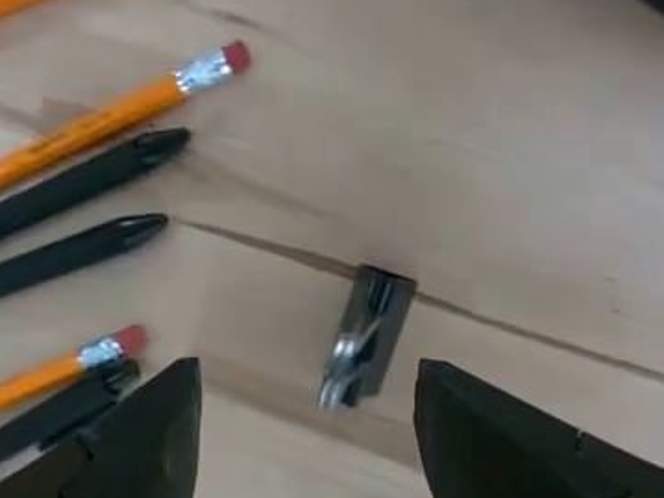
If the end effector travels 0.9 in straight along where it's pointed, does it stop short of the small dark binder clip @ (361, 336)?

Yes.

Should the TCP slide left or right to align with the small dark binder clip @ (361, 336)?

Right.

